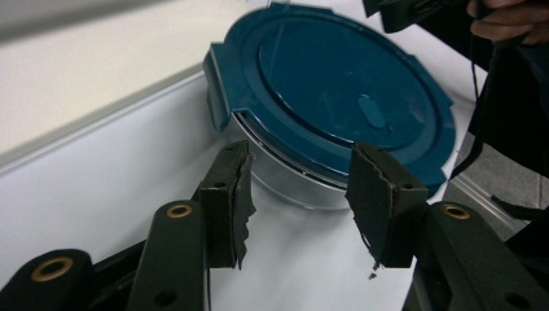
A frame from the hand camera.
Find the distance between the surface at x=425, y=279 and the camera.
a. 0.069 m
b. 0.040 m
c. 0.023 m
a
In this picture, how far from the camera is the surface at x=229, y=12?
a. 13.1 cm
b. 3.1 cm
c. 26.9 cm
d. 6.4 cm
c
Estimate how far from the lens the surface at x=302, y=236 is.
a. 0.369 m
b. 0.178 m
b
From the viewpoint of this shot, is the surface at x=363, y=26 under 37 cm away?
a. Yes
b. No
a
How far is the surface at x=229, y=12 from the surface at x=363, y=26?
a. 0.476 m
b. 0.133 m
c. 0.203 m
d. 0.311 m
b
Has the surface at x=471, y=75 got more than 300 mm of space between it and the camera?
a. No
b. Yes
b
